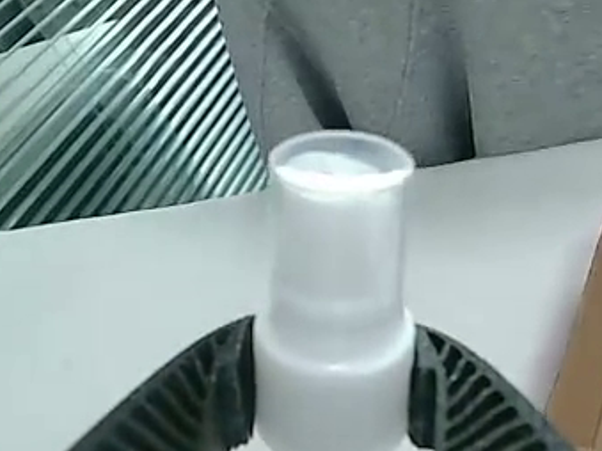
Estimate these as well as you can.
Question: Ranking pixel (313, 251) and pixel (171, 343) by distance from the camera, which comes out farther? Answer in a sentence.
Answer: Pixel (171, 343) is further.

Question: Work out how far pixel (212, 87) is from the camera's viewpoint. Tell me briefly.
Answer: Somewhere near 56.4 in.

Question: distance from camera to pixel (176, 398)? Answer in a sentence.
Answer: It's roughly 4.4 in from the lens.

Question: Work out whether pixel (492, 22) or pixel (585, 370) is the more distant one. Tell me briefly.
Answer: Probably pixel (492, 22).

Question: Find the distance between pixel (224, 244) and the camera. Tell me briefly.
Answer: Depth: 24.0 in.

